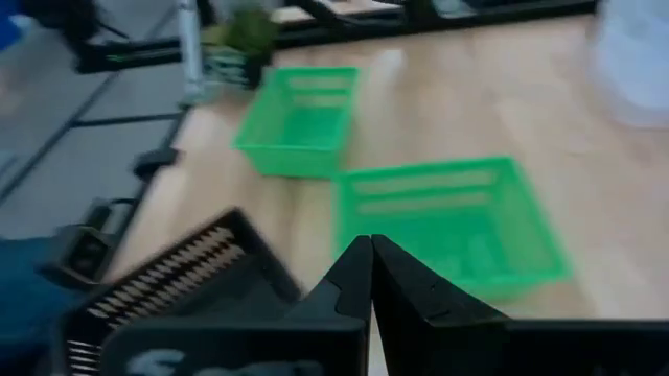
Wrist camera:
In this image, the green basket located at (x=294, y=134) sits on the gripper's left.
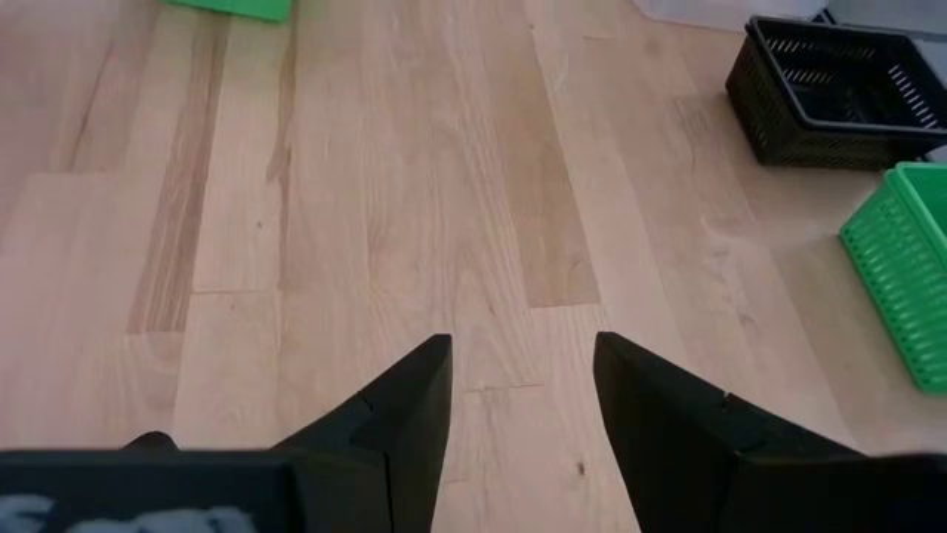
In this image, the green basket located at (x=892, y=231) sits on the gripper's right.
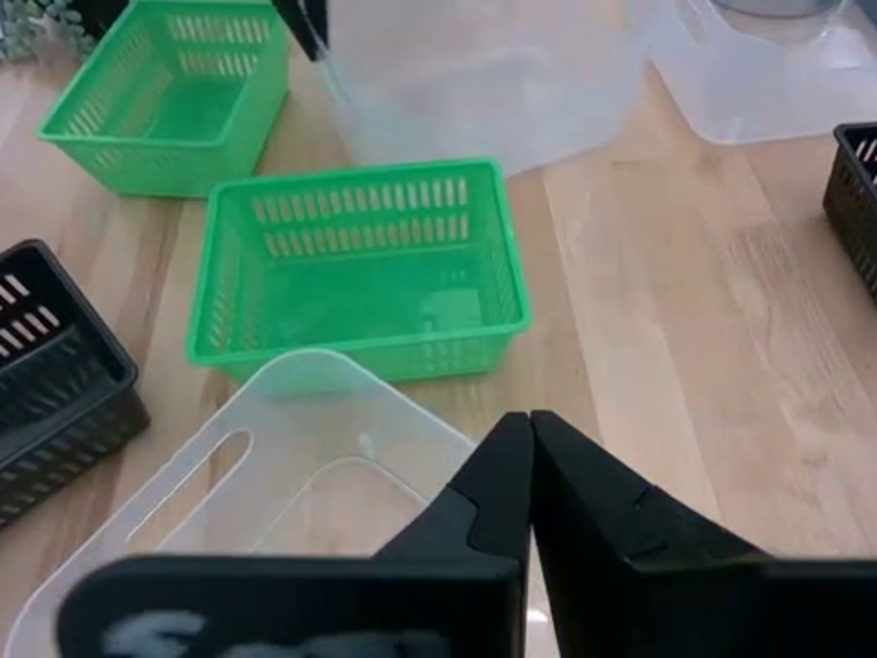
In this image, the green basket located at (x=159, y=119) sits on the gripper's left.
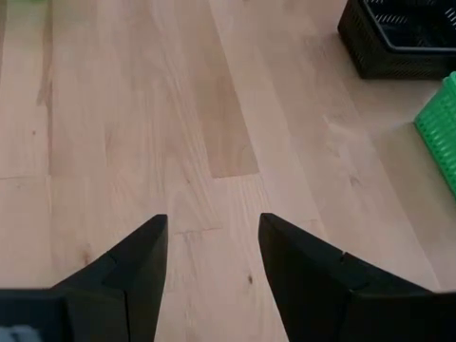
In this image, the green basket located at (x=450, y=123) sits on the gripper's right.
